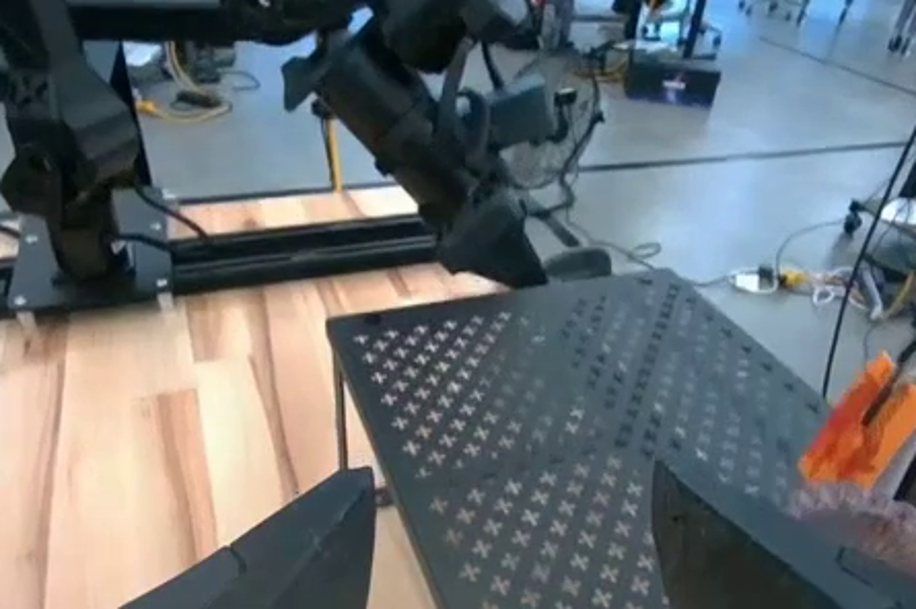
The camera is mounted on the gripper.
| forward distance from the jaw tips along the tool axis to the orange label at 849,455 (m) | 0.090 |
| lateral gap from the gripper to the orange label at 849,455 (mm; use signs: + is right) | +112 |
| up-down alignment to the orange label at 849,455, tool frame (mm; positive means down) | +41 |
